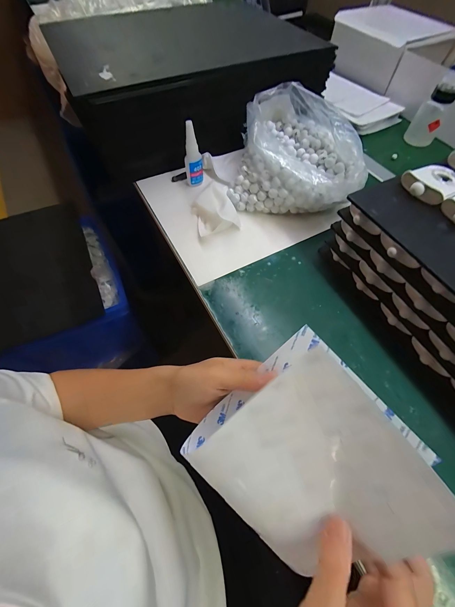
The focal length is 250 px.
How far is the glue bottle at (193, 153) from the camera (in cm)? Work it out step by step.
Edge pixels: (189, 120), (195, 186)
Physical size ≈ 12.2 cm
Size in the image = √((195 − 189)² + (186 − 120)²) = 66 px
Distance = focal length × physical size / size in the image = 250 × 12.2 / 66 = 46.2 cm
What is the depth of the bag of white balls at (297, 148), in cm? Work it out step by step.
Edge pixels: (235, 177), (367, 177)
Physical size ≈ 24.3 cm
Size in the image = 367 − 235 = 132 px
Distance = focal length × physical size / size in the image = 250 × 24.3 / 132 = 46.0 cm
